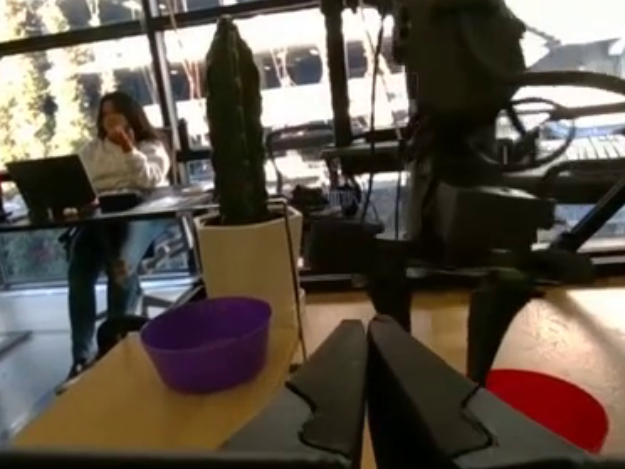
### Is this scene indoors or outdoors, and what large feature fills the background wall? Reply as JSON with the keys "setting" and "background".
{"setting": "indoors", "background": "large windows"}

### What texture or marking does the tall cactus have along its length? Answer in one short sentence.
It has vertical ridges running up its length.

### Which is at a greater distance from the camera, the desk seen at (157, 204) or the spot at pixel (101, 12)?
the spot at pixel (101, 12)

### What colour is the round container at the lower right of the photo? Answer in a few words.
Bright red

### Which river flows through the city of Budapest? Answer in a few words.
The Danube

